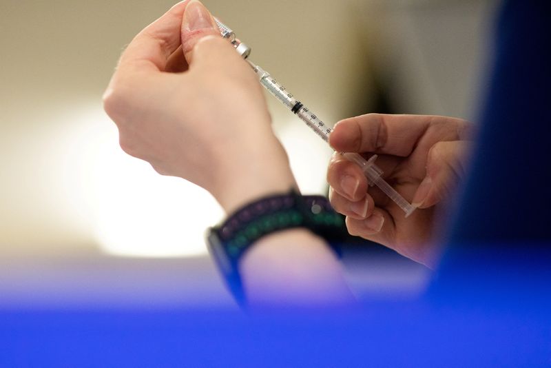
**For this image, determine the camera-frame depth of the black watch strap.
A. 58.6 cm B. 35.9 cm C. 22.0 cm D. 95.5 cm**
B. 35.9 cm

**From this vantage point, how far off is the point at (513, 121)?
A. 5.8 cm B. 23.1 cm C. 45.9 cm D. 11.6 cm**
C. 45.9 cm

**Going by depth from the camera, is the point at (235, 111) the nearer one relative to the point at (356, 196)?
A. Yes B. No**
A. Yes

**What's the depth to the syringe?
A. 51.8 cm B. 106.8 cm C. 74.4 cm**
A. 51.8 cm

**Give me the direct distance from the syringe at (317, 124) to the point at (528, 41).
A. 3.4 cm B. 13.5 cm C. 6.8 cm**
B. 13.5 cm

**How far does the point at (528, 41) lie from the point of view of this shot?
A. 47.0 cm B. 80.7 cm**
A. 47.0 cm

